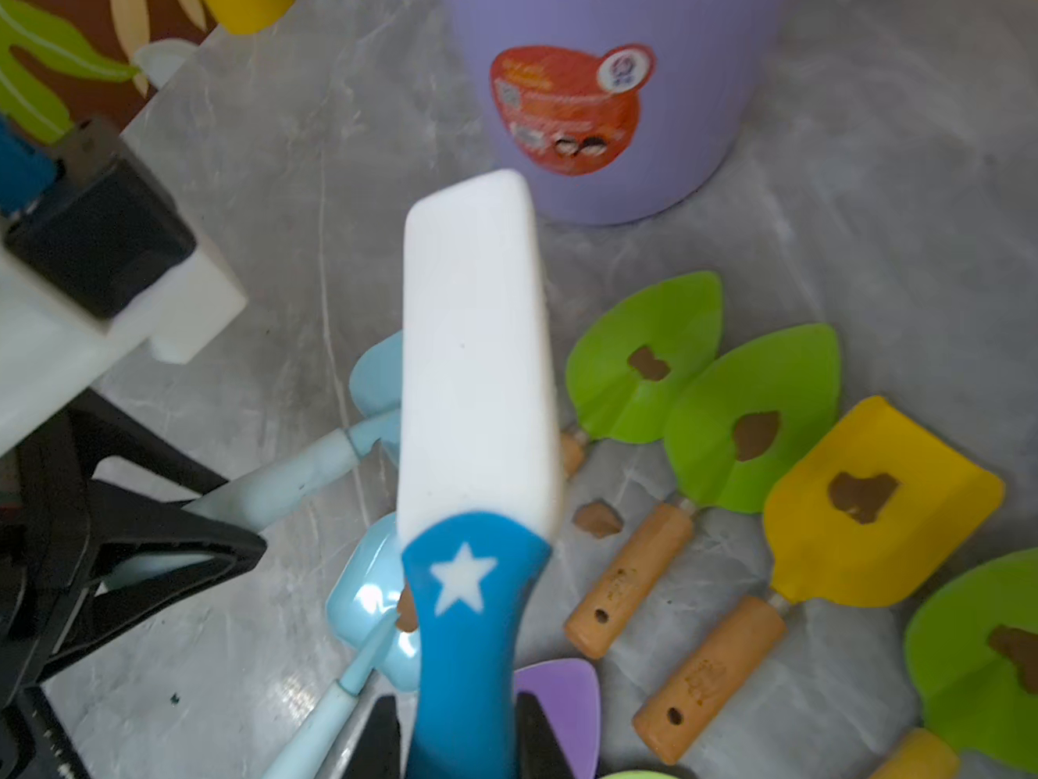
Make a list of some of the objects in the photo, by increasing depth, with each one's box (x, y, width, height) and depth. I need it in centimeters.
1. yellow toy shovel: [633, 397, 371, 368]; 25.1 cm
2. green toy shovel: [565, 324, 275, 335]; 28.1 cm
3. light blue toy shovel: [326, 513, 94, 180]; 29.8 cm
4. green toy shovel: [562, 272, 160, 205]; 30.6 cm

